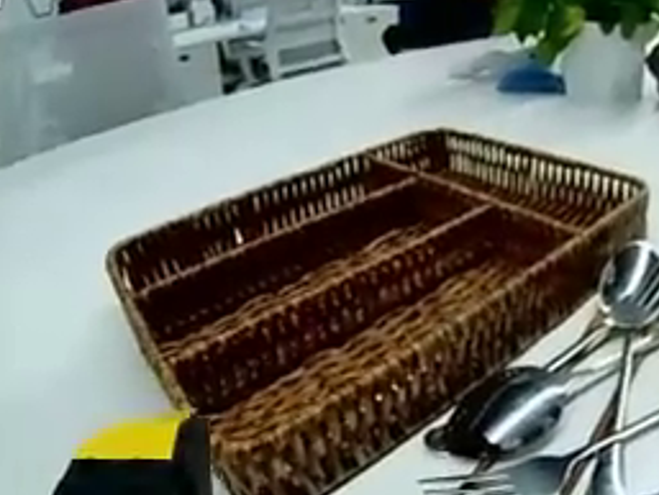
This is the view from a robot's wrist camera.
### From this vantage point, how far off is point (x=580, y=306)? Reply in plain English.
Depth: 0.327 metres.

### How far is point (x=65, y=160) located from point (x=178, y=468)? Reply in plain English.
Roughly 0.907 metres in a straight line.

### From where this photo was taken, how far away is point (x=178, y=468)? Reply in plain English.
0.094 metres.

### How far back from the lens is point (x=350, y=132)? Reply in plain English.
0.751 metres or so.

